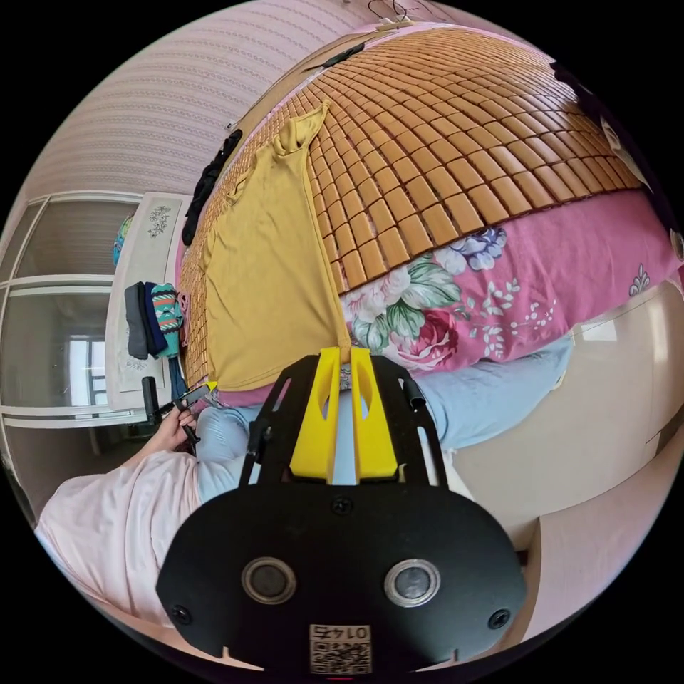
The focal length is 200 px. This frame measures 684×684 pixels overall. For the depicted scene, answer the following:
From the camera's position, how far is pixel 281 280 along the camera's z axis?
0.261 metres

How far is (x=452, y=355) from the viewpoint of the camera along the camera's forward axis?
0.165 m

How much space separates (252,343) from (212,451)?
1.079 feet

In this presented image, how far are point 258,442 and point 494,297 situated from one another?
0.171 m

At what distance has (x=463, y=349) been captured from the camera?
0.153 meters

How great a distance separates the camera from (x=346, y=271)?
197 mm

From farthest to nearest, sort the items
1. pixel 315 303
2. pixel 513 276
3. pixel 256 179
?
pixel 256 179, pixel 315 303, pixel 513 276

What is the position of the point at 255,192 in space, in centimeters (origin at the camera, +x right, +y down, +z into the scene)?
(-19.2, -35.3, 35.1)

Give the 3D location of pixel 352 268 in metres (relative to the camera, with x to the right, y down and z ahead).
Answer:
(0.013, -0.081, 0.193)

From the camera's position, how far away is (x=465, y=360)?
0.530 feet

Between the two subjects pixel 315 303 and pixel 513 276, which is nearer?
pixel 513 276

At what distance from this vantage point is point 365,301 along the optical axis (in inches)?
7.47

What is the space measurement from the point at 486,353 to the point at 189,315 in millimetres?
964

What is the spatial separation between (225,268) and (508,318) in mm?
517

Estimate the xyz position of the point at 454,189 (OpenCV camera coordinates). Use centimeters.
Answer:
(9.8, -13.6, 12.3)

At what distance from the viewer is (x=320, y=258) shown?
21.0 cm

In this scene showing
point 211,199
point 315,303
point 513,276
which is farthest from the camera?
point 211,199

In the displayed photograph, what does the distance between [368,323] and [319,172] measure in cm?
23.5

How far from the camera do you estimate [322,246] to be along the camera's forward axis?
20.9 centimetres

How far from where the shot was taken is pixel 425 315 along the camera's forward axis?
6.16 inches

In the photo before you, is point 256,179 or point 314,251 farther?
point 256,179

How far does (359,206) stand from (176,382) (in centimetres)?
108.4

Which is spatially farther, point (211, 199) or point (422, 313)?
point (211, 199)
